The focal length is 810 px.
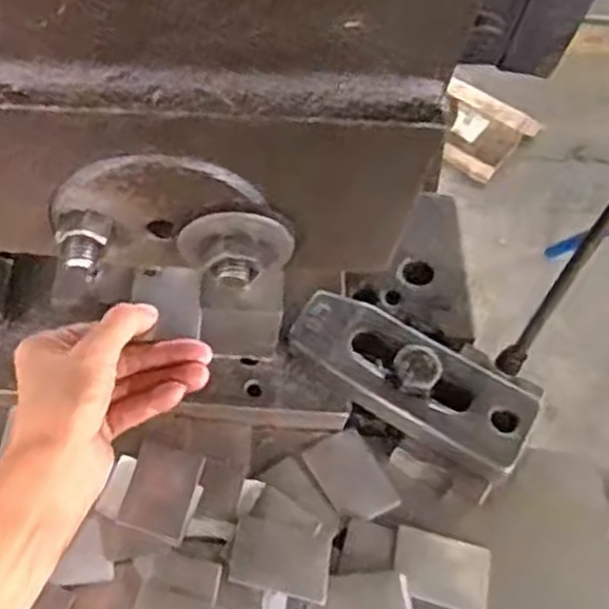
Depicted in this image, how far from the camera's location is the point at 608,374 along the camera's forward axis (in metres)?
1.556

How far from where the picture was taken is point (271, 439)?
46.2 cm

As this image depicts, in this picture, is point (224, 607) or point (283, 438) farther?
point (283, 438)

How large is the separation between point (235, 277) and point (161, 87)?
0.070m

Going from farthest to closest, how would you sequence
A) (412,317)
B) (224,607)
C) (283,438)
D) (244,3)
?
(412,317), (283,438), (224,607), (244,3)

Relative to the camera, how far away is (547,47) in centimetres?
34.2

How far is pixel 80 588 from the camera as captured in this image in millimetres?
396

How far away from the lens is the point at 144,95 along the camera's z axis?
0.230 m

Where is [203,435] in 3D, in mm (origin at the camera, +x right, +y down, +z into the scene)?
(-57, 73, 451)

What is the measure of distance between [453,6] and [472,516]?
325mm

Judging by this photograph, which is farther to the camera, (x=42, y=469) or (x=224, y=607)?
(x=224, y=607)

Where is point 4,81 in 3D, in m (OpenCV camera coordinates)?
(-0.088, -0.066, 0.224)

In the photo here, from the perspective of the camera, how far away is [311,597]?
414mm

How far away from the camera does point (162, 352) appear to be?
0.395 metres

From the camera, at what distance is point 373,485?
18.26 inches

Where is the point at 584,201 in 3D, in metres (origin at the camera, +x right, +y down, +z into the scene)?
(0.514, -0.196, 1.634)

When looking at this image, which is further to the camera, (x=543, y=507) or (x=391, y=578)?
(x=543, y=507)

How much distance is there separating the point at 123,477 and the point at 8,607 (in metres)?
0.123

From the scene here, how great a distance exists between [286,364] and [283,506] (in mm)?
78

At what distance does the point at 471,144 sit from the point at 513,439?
1350 millimetres

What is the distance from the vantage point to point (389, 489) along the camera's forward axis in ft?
1.521

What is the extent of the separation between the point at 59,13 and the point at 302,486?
1.018 feet

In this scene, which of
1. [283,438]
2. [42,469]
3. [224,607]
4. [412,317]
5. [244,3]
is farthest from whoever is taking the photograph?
[412,317]
